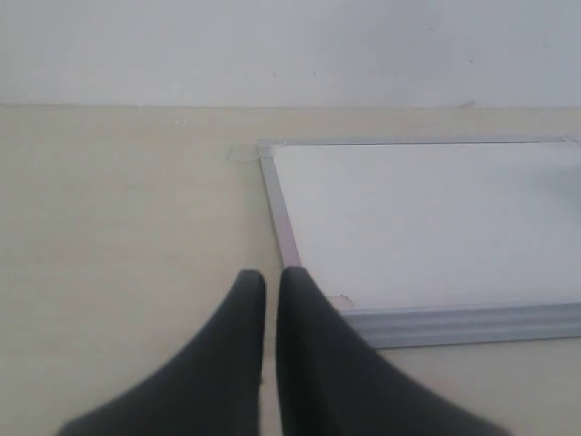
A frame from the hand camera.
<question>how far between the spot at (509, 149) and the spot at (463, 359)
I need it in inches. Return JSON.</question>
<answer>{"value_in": 13.7}</answer>
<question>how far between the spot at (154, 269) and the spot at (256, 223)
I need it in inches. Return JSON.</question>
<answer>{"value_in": 4.0}</answer>
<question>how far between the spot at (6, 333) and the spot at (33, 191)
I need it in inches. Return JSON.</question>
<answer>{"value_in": 7.1}</answer>
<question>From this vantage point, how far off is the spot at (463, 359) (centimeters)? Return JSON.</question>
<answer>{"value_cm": 34.8}</answer>
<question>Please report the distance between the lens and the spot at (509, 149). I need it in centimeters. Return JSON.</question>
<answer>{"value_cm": 61.2}</answer>
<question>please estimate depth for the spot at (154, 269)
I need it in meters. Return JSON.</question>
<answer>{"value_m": 0.400}</answer>
